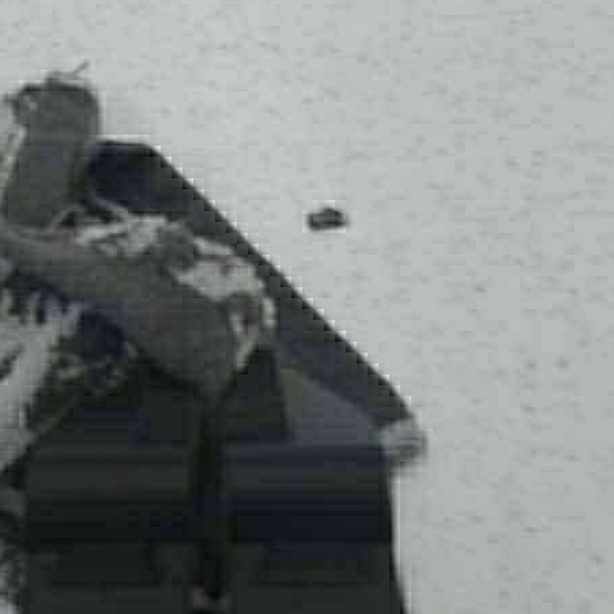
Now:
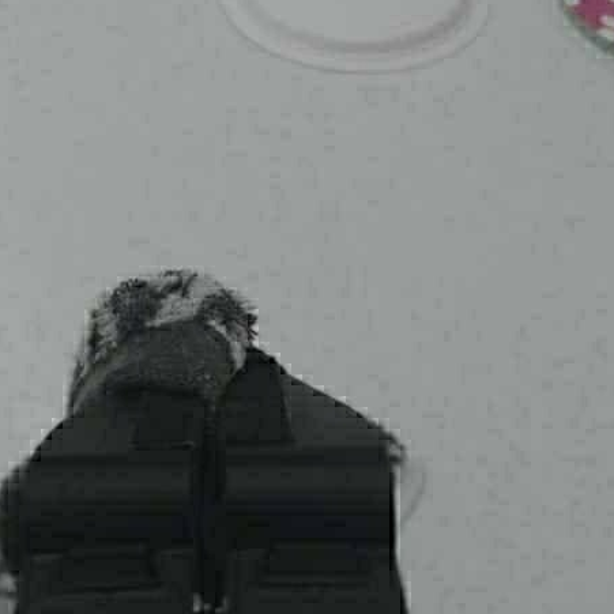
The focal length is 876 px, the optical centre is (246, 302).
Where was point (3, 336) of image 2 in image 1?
out of view
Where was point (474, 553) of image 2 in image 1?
out of view
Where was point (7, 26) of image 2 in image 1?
out of view
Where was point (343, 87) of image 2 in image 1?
out of view
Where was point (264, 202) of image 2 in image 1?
out of view
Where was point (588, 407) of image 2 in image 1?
out of view
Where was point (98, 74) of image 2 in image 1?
out of view
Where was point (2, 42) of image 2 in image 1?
out of view
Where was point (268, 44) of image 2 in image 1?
out of view
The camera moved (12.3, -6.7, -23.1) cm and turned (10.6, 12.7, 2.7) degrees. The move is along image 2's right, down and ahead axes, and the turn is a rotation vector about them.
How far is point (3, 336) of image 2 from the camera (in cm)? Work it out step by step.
In image 1: out of view, so can't triangulate
Depth ≈ 49.5 cm
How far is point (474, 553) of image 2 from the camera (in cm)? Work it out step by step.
In image 1: out of view, so can't triangulate
Depth ≈ 42.0 cm
